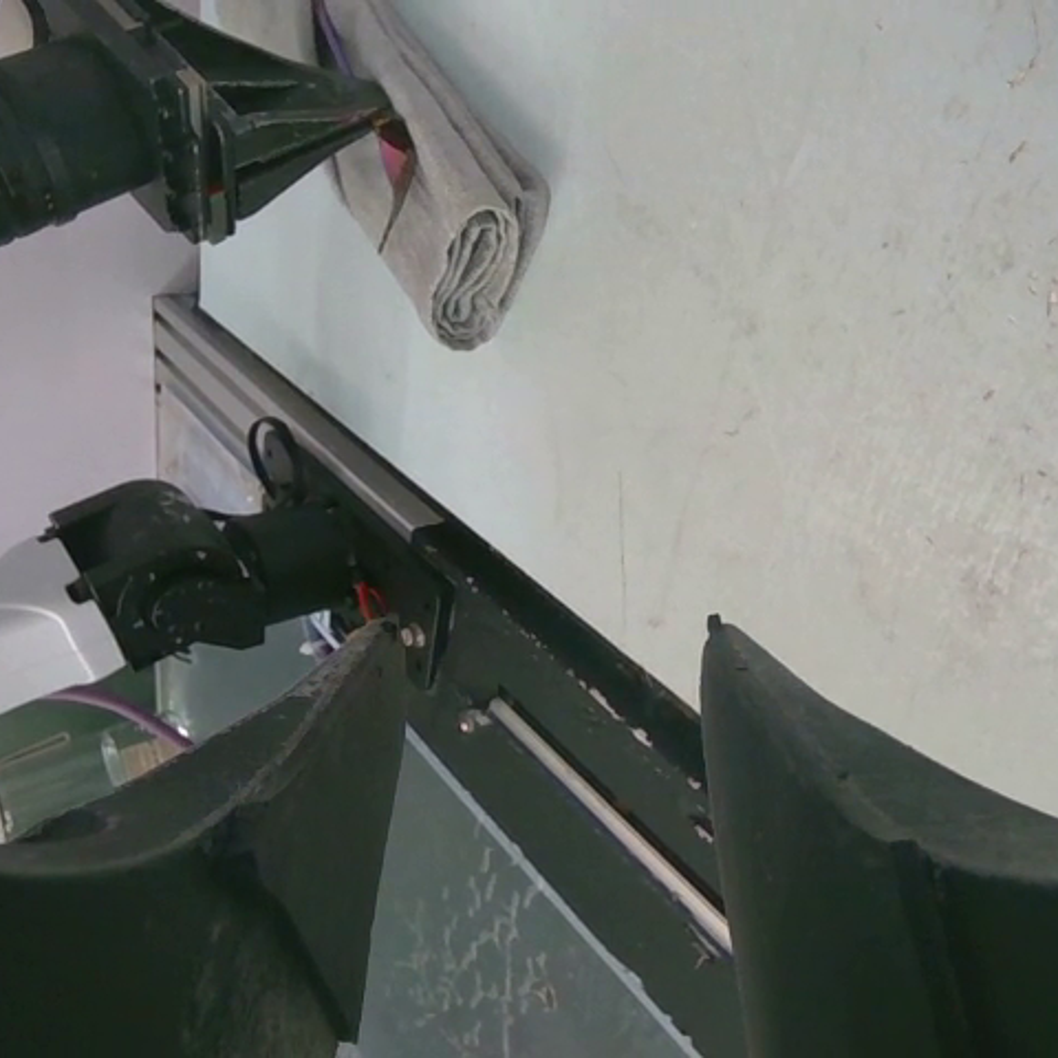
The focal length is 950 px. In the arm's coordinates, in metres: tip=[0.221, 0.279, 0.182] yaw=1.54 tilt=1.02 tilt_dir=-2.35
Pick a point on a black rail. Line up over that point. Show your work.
Black rail: at (567, 662)
Spot straight below the gripper: (1040, 481)
Offset right in the picture ≈ -0.196 m
Offset up in the picture ≈ -0.118 m
Picture right, in the arm's axes = (cos(yaw), sin(yaw)) = (cos(1.54), sin(1.54)) = (0.031, 1.000)
Picture up, in the arm's axes = (-sin(yaw), cos(yaw)) = (-1.000, 0.031)
Move = offset right * picture right + offset up * picture up = -0.196 * (0.031, 1.000) + (-0.118) * (-1.000, 0.031) = (0.112, -0.200) m
New position = tip + move = (0.221, 0.279) + (0.112, -0.200) = (0.333, 0.079) m
Length of the move = sqrt(0.112^2 + (-0.200)^2) = 0.229 m
Lined up already (within 0.02 m)? 0.229 >= 0.02, so no
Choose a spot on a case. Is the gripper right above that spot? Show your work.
Case: at (470, 232)
Spot straight below the gripper: (1040, 481)
Offset right in the picture ≈ -0.209 m
Offset up in the picture ≈ 0.069 m
Picture right, in the arm's axes = (cos(yaw), sin(yaw)) = (cos(1.54), sin(1.54)) = (0.031, 1.000)
Picture up, in the arm's axes = (-sin(yaw), cos(yaw)) = (-1.000, 0.031)
Move = offset right * picture right + offset up * picture up = -0.209 * (0.031, 1.000) + 0.069 * (-1.000, 0.031) = (-0.075, -0.207) m
New position = tip + move = (0.221, 0.279) + (-0.075, -0.207) = (0.146, 0.072) m
Length of the move = sqrt((-0.075)^2 + (-0.207)^2) = 0.220 m
Lined up (within 0.02 m)? 0.220 >= 0.02, so no
